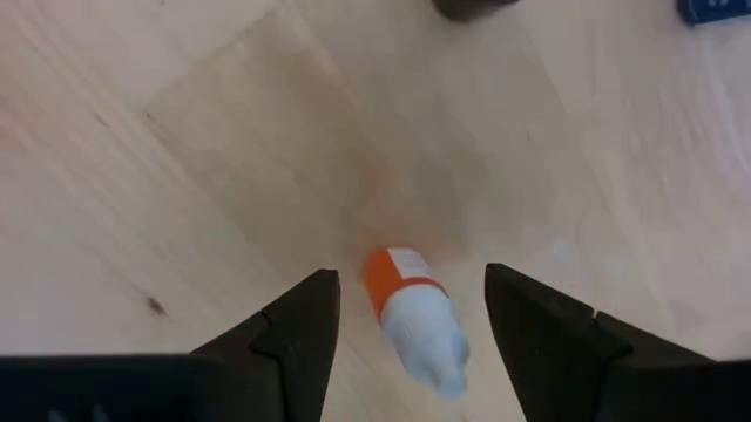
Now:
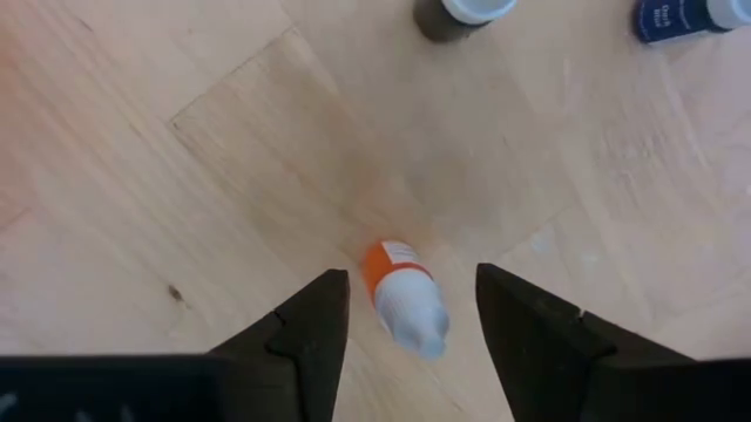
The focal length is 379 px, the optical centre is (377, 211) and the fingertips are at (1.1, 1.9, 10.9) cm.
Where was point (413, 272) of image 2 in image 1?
[426, 289]
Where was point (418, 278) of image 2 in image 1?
[432, 296]
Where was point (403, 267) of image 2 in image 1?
[414, 283]
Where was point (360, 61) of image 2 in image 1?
[366, 42]
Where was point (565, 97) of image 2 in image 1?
[597, 88]
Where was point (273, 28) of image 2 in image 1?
[264, 3]
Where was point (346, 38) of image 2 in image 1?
[349, 13]
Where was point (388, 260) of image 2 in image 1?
[397, 274]
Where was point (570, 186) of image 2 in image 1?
[598, 188]
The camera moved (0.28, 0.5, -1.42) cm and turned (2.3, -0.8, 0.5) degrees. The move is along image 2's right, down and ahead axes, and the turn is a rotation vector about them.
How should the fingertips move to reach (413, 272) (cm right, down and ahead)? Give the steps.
Match in image 1: (426, 289)
Lens distortion: small
With the camera's turn undone = (426, 289) rotated by (-2.3, 0.8, -0.5) degrees = (433, 305)
Disparity in y = 305 - 272 = 33 px
Pixels from centre = 305 - 211 = 94 px
Depth = (focal length * move down - pixels from centre * move ahead) / disparity = (379 * 0.5 - 94 * (-1.42)) / 33 = (189.5 - (-133.48)) / 33 = 322.98 / 33 = 9.8 cm
Right of the camera = (x - centre x) * depth / focal length = (413 - 377) * 9.8 / 379 = 0.9 cm
Down from the camera = (y - centre y) * depth / focal length = (272 - 211) * 9.8 / 379 = 1.6 cm
Offset = (right, down, depth) - fingertips = (0.9, 1.6, 9.8) - (1.1, 1.9, 10.9) = (-0.2, -0.3, -1.1) cm
Would closing now pinch that exact spot? yes
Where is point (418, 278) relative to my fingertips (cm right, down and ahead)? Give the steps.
Match in image 1: (432, 296)
Lens distortion: small
With the camera's turn undone = (432, 296) rotated by (-2.3, 0.8, -0.5) degrees = (439, 312)
Disparity in y = 312 - 278 = 34 px
Pixels from centre = 312 - 211 = 101 px
Depth = (focal length * move down - pixels from centre * move ahead) / disparity = (379 * 0.5 - 101 * (-1.42)) / 34 = (189.5 - (-143.42)) / 34 = 332.92 / 34 = 9.8 cm
Right of the camera = (x - centre x) * depth / focal length = (418 - 377) * 9.8 / 379 = 1.1 cm
Down from the camera = (y - centre y) * depth / focal length = (278 - 211) * 9.8 / 379 = 1.7 cm
Offset = (right, down, depth) - fingertips = (1.1, 1.7, 9.8) - (1.1, 1.9, 10.9) = (0.0, -0.2, -1.1) cm
Would closing now pinch that exact spot? yes
